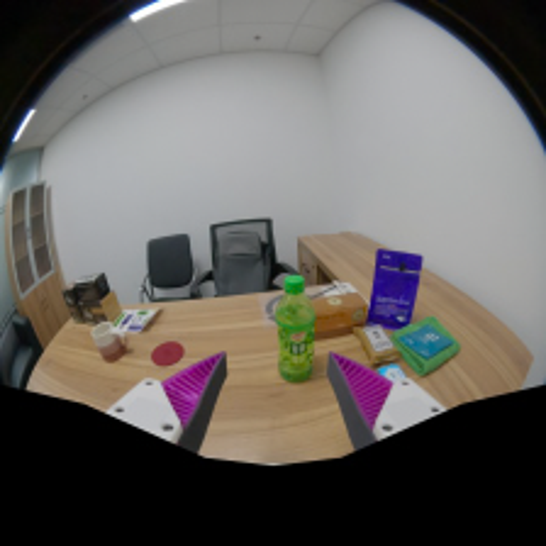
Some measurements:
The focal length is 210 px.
Is the green translucent plastic bottle narrow enough for the fingers, given they open to 100 millimetres? (yes/no)
yes

From the green translucent plastic bottle at pixel (293, 315), in which camera directions and by how much does the round red coaster at pixel (169, 354) lie? Left/right, up/down, forward/back please. Use millimetres.
278 millimetres left; 133 millimetres down; 127 millimetres forward

Going by the photo, to move the green screw cap at pixel (293, 283) to where the round red coaster at pixel (169, 354) is, would you go right or left?
left

